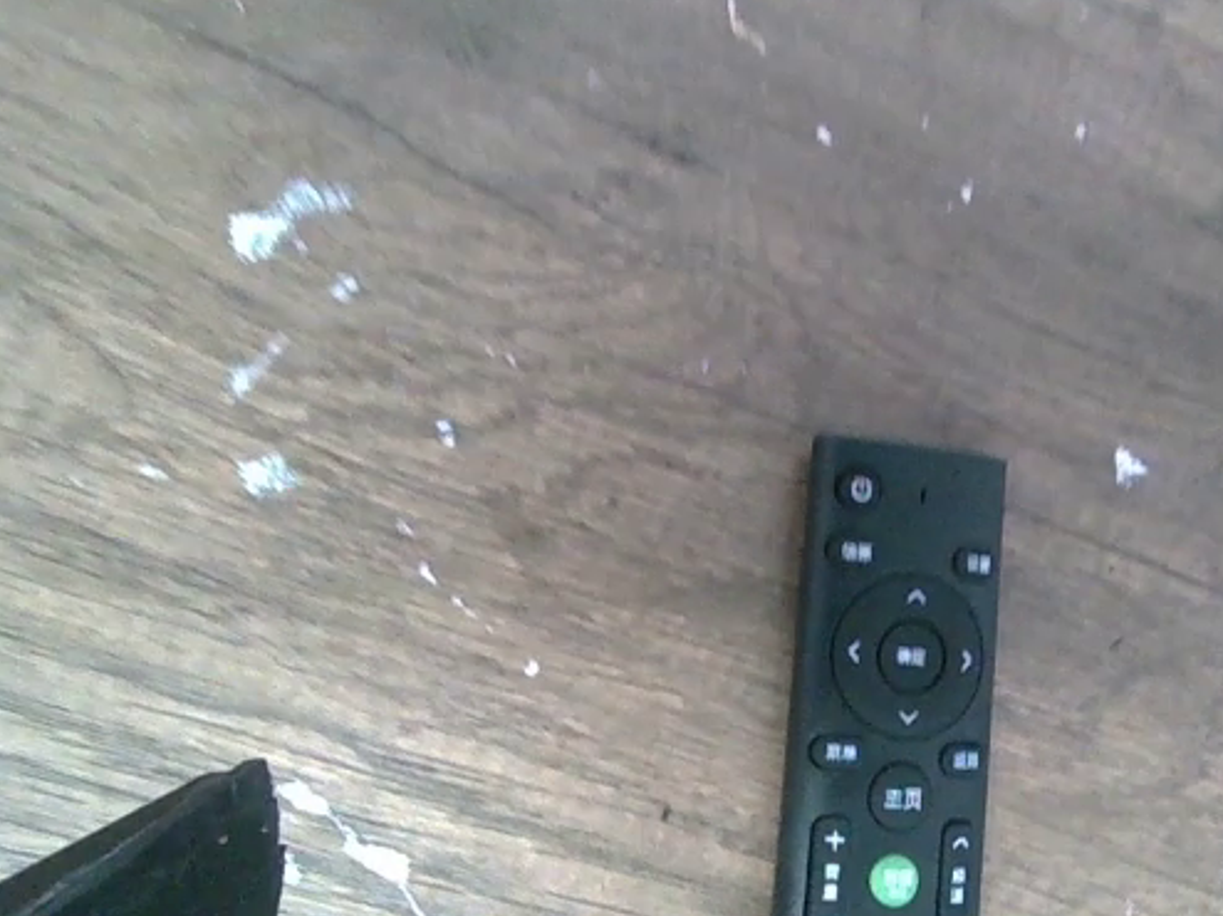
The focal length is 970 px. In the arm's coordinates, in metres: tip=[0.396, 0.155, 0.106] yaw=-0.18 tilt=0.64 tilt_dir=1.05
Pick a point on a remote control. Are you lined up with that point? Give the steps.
Remote control: pixel (892, 696)
Where the gripper would land if it went straight down: (655, 746)
Offset right in the picture: about 0.041 m
Offset up in the picture: about 0.009 m
Picture right, in the arm's axes = (cos(yaw), sin(yaw)) = (cos(-0.18), sin(-0.18)) = (0.984, -0.179)
Picture up, in the arm's axes = (-sin(yaw), cos(yaw)) = (0.179, 0.984)
Move = offset right * picture right + offset up * picture up = 0.041 * (0.984, -0.179) + 0.009 * (0.179, 0.984) = (0.042, 0.002) m
New position = tip + move = (0.396, 0.155) + (0.042, 0.002) = (0.438, 0.157) m
Length of the move = sqrt(0.042^2 + 0.002^2) = 0.042 m
Lined up (within 0.02 m)? 0.042 >= 0.02, so no
